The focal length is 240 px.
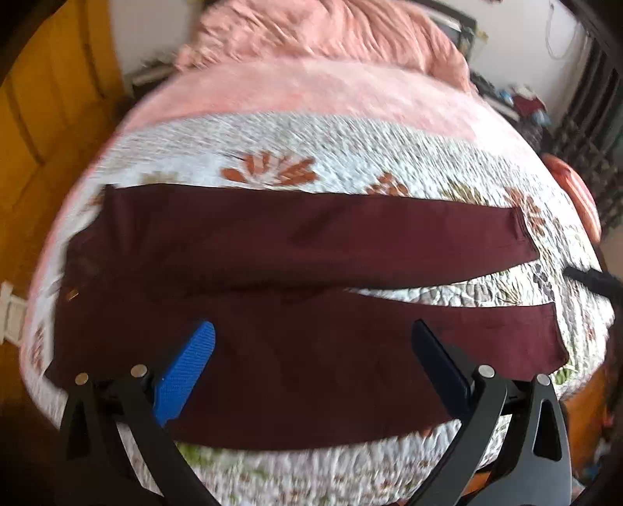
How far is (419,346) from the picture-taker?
9.8 centimetres

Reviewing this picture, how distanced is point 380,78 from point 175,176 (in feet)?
2.68

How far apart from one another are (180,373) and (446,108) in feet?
3.16

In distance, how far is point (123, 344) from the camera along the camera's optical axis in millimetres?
208

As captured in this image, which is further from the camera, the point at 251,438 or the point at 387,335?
the point at 387,335

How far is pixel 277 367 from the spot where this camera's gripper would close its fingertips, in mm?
131

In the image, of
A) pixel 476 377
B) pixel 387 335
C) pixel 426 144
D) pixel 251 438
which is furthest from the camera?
pixel 426 144

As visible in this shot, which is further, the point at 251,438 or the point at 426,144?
the point at 426,144

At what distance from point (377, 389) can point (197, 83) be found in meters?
0.98

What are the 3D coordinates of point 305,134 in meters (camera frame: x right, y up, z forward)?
(-0.016, 0.241, 0.430)

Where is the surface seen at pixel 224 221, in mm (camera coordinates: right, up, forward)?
(-120, 47, 308)

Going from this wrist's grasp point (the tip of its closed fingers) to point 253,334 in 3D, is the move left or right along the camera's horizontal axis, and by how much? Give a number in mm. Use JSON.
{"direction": "left", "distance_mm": 64}

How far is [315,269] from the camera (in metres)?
0.28

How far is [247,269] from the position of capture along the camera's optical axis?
27.1 centimetres

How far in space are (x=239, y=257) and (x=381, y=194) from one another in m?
0.24

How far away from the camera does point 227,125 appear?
17.19 inches

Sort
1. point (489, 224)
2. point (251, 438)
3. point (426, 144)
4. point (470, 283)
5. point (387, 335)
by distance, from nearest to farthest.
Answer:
point (251, 438), point (387, 335), point (470, 283), point (489, 224), point (426, 144)

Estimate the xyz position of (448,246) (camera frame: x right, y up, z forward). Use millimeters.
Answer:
(202, 15, 318)

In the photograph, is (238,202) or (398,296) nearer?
(398,296)

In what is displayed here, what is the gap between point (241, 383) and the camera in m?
0.21

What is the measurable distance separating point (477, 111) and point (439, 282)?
3.155ft

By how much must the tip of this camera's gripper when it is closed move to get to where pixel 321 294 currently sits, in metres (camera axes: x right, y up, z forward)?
(0.009, -0.008, 0.140)

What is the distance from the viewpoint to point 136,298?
0.24 metres

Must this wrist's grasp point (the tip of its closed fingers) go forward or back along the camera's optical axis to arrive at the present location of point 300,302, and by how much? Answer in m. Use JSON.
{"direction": "forward", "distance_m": 0.134}

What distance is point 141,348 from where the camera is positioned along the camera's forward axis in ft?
0.69

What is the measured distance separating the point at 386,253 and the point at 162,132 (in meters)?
0.56

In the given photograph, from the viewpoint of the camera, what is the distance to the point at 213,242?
287mm
